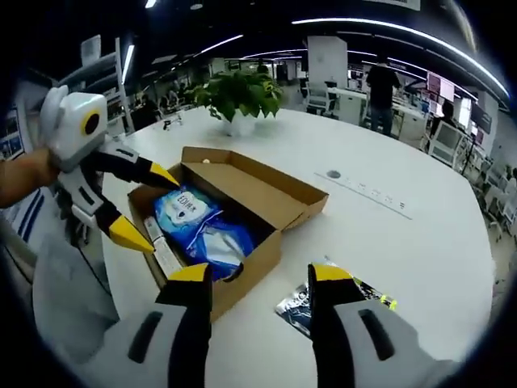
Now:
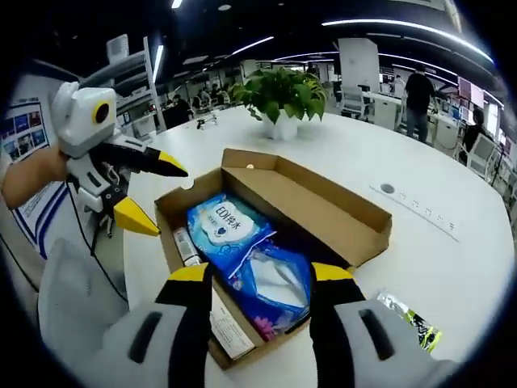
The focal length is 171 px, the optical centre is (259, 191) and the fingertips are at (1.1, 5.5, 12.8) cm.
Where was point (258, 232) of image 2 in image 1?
[209, 212]
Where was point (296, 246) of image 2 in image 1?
[238, 219]
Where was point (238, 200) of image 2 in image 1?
[195, 189]
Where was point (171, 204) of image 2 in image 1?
[142, 196]
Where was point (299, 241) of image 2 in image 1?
[240, 216]
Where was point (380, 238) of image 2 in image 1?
[309, 209]
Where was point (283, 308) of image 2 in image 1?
[227, 267]
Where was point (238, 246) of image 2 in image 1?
[195, 224]
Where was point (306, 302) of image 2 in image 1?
[245, 262]
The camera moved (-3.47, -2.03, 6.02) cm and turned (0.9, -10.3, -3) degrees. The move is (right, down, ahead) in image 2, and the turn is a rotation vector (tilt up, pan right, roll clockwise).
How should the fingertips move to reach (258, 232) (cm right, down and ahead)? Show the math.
Same point in image 1: (209, 212)
Lens distortion: small
With the camera's turn undone = (209, 212) rotated by (-0.9, 10.3, 3) degrees = (240, 212)
Shift in y = 212 - 232 = -20 px
Pixels from centre = 212 - 191 = 21 px
Depth = (focal length · move down - pixels from centre · move ahead) / shift = (171 · (-2.03) - 21 · 6.02) / (-20) = (-347.13 - 126.42) / (-20) = -473.55 / (-20) = 23.7 cm
Right of the camera ≈ -0.2 cm
Down from the camera ≈ 5.9 cm
From the fingertips = (right, down, depth) - fingertips = (-0.2, 5.9, 23.7) - (1.1, 5.5, 12.8) = (-1.3, 0.4, 10.9) cm
Is that point where the fingertips would close? no
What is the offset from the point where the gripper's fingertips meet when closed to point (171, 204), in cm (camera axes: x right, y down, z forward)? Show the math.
Same point in image 1: (142, 196)
Lens distortion: too large to triangulate
Estimated depth ≈ 29.6 cm
Right of the camera ≈ -16.8 cm
Down from the camera ≈ 2.5 cm
From the fingertips = (right, down, depth) - fingertips = (-16.8, 2.5, 29.6) - (1.1, 5.5, 12.8) = (-17.9, -3.0, 16.8) cm
Is that point where the fingertips would close? no
